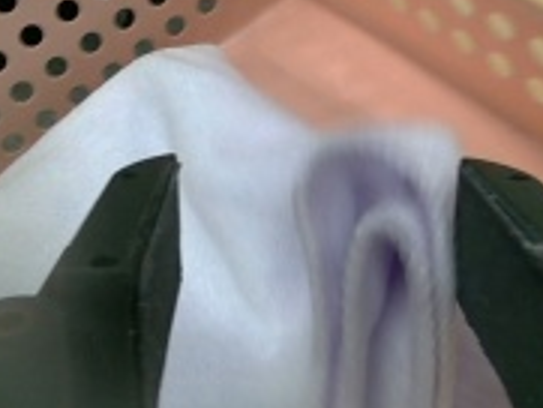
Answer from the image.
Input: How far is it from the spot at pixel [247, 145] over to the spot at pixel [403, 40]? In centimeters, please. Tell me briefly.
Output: approx 7.8 centimetres
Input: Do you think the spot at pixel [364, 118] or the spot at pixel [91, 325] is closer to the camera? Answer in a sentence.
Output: The spot at pixel [91, 325] is nearer the lens.
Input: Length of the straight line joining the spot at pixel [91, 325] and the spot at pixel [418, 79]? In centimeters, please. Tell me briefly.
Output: Close to 18.0 centimetres.
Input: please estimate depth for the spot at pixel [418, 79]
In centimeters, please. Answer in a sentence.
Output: The depth is 22.8 centimetres.
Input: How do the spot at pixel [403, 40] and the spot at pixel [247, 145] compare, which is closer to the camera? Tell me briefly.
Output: Going with the spot at pixel [247, 145].
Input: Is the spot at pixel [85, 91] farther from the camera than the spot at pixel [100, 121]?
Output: Yes.
